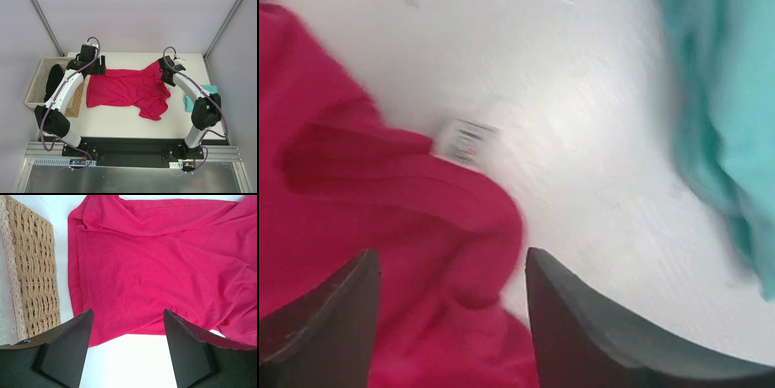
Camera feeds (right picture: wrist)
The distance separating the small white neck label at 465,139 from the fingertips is 0.126 metres.
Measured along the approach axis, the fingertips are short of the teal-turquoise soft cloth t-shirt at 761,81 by 0.095 metres.
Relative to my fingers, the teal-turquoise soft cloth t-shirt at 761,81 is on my right.
